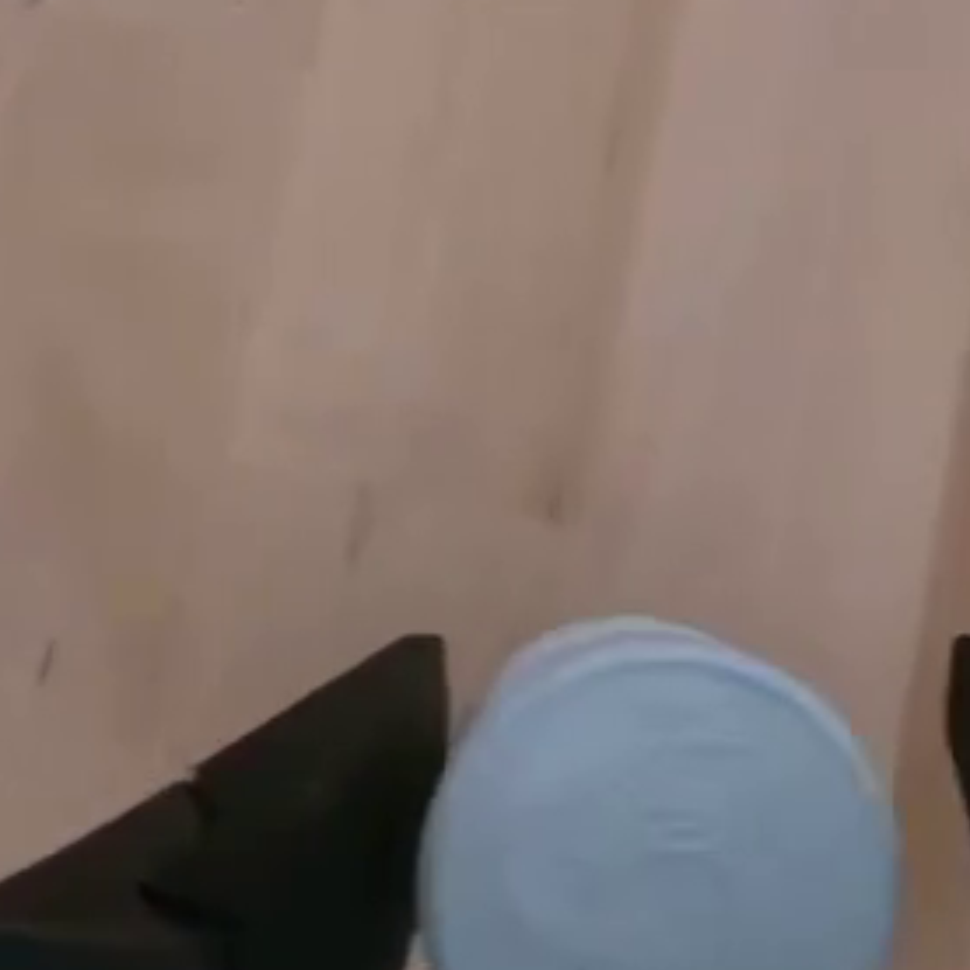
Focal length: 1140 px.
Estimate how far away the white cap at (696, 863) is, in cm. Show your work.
Real size: about 3.3 cm
Opposite edges: (425, 863), (898, 863)
Size in pixels = 898 - 425 = 473 px
Depth = focal length * real size / size in pixels = 1140 * 3.3 / 473 = 8.0 cm
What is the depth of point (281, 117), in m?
0.15
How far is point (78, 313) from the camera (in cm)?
14.6
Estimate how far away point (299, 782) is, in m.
0.07
